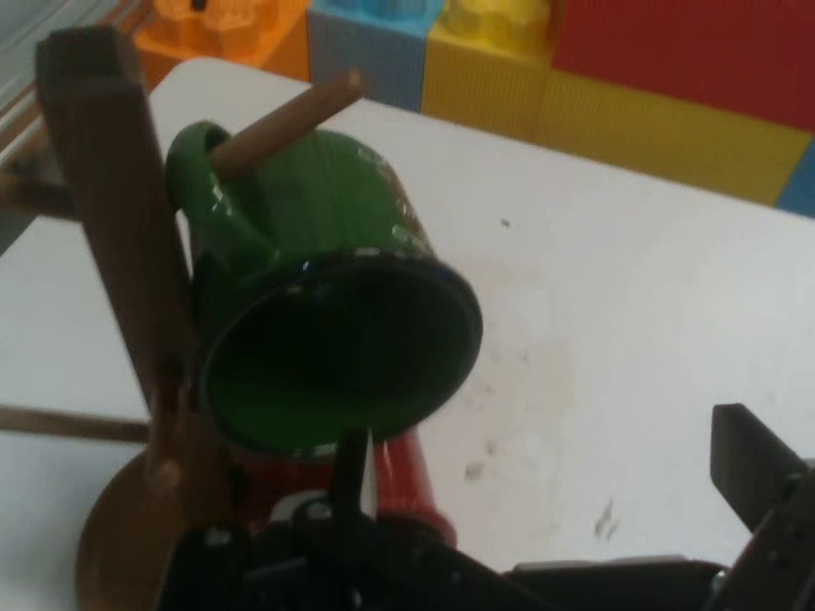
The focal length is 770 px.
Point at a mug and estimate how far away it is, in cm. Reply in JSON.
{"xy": [338, 327], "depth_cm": 29.5}
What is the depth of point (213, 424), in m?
0.249
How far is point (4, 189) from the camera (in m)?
0.205
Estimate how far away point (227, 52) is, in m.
0.827
